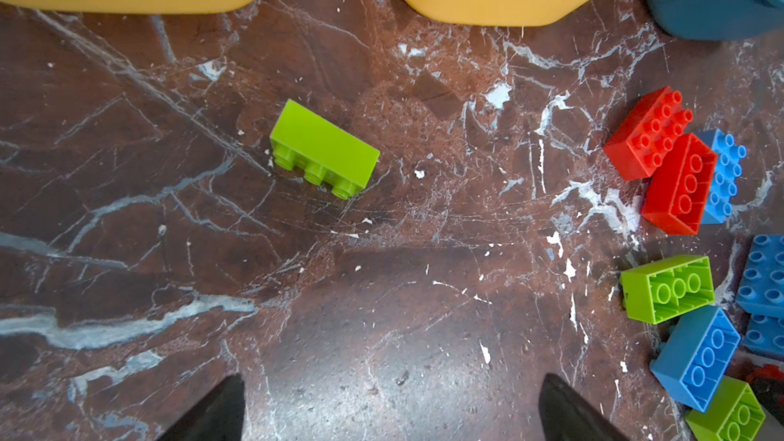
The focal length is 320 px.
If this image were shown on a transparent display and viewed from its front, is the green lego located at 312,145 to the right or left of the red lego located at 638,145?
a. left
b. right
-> a
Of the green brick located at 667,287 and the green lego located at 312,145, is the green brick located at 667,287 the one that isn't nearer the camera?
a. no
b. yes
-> b
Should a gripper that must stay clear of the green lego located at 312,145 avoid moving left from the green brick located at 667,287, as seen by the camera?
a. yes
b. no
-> a
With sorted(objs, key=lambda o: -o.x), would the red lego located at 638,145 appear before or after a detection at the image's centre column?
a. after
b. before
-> b
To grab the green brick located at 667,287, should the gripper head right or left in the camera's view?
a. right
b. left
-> a
